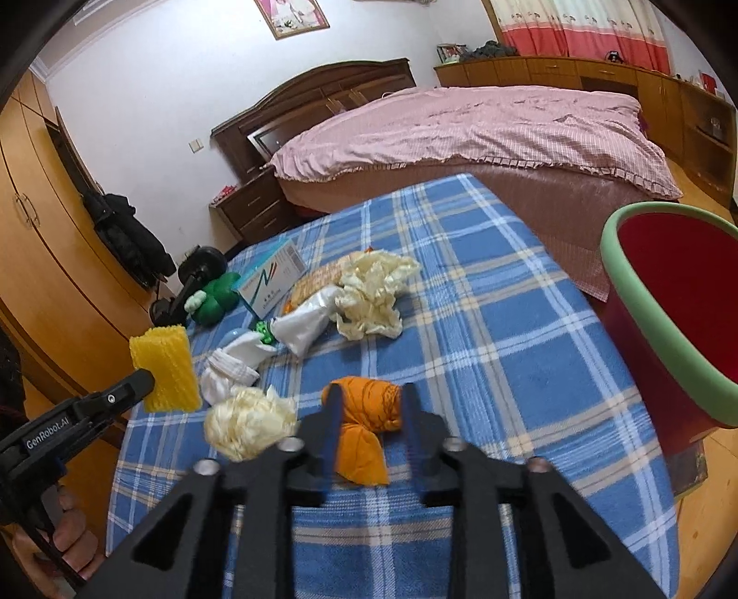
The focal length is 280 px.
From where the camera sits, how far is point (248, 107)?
1.501m

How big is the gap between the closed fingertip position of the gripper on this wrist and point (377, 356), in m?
0.083

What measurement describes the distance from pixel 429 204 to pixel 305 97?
2176 mm

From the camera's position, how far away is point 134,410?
302mm

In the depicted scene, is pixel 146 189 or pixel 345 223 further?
pixel 146 189

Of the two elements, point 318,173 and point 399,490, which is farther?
point 318,173

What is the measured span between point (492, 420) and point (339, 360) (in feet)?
0.411

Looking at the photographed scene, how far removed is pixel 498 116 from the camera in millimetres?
805

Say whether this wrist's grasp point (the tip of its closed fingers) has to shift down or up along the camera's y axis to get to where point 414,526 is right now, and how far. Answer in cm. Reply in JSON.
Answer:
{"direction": "down", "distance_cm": 7.4}

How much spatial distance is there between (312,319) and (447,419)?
0.135 metres

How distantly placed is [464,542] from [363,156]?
3.831ft

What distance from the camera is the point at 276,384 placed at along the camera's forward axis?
23.2 centimetres

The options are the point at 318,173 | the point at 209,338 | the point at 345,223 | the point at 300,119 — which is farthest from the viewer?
the point at 300,119

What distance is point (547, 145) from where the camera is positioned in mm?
498

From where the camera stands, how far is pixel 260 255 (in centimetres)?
43.6

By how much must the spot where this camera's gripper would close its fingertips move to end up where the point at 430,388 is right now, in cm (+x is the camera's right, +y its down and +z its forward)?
(3.8, 0.8, 4.8)

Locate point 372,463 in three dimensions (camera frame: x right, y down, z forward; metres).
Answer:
(0.001, 0.080, 0.144)

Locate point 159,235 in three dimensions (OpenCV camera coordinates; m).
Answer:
(-1.468, -0.593, 1.507)

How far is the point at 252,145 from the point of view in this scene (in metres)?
1.638

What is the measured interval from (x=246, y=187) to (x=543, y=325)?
1799 millimetres

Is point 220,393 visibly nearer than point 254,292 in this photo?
Yes

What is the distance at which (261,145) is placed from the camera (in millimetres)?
1606

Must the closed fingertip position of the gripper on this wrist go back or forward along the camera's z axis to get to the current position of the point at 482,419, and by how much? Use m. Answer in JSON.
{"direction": "forward", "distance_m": 0.019}

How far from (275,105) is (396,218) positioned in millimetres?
2073

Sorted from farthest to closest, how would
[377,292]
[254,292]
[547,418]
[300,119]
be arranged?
1. [300,119]
2. [254,292]
3. [377,292]
4. [547,418]

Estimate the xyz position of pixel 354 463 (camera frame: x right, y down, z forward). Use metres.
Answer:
(-0.009, 0.079, 0.142)

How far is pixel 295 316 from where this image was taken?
0.768 ft
